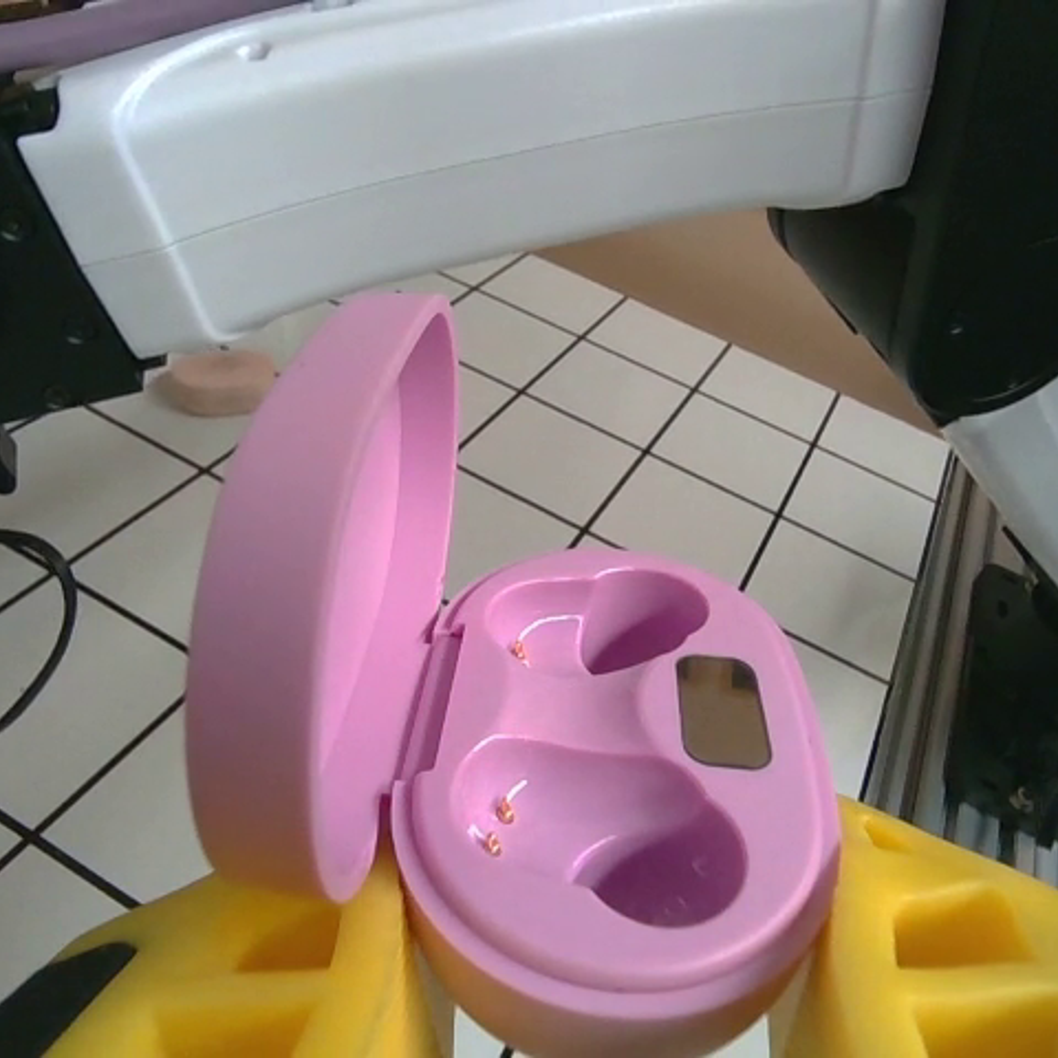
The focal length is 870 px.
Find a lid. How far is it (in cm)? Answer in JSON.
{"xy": [318, 596], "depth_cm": 5.4}
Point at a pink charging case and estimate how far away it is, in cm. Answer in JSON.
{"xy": [583, 750], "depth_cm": 8.0}
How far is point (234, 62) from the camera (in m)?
0.159
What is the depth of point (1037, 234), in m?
0.206
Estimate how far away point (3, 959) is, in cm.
30.5
